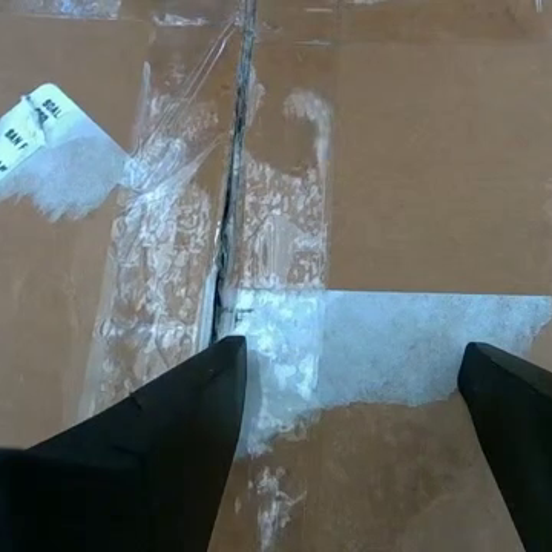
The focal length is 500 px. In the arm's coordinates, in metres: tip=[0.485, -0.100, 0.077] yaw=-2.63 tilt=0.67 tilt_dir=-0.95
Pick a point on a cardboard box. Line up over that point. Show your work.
Cardboard box: pixel (454, 215)
Where the gripper would land: (357, 369)
Gap right in the picture ≈ 0.025 m
Gap up in the picture ≈ 0.039 m
Picture right, in the arm's axes = (cos(yaw), sin(yaw)) = (cos(-2.63), sin(-2.63)) = (-0.872, -0.490)
Picture up, in the arm's axes = (-sin(yaw), cos(yaw)) = (0.490, -0.872)
Move = gap right × picture right + gap up × picture up = 0.025 × (-0.872, -0.490) + 0.039 × (0.490, -0.872) = (-0.003, -0.046) m
Target = tip + move = (0.485, -0.100) + (-0.003, -0.046) = (0.482, -0.146) m
Distance to move = √((-0.003)² + (-0.046)²) = 0.046 m
Lined up before the move (within 0.02 m)? 0.046 ≥ 0.02, so no
